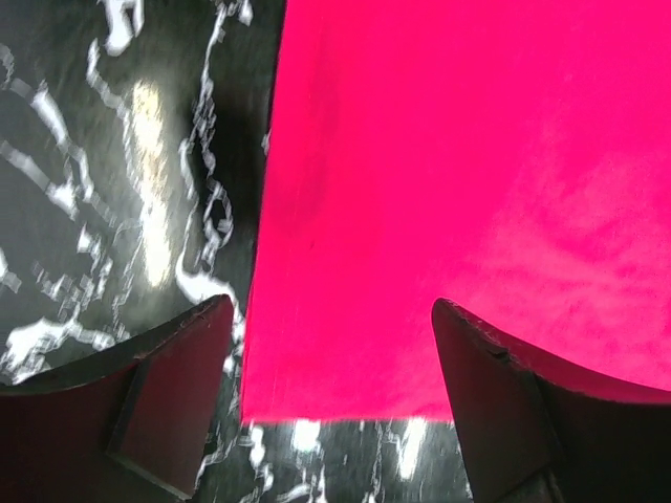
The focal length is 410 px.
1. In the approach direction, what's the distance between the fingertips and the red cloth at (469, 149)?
The red cloth at (469, 149) is 3.0 in ahead.
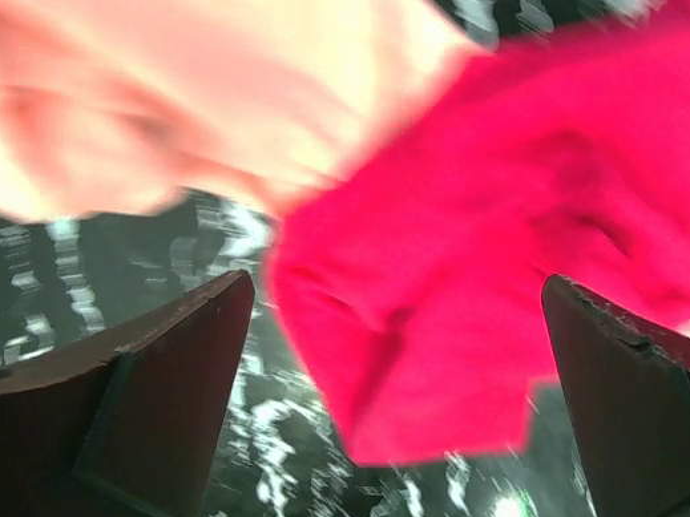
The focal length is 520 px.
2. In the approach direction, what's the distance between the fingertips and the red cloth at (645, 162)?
The red cloth at (645, 162) is 5.2 in ahead.
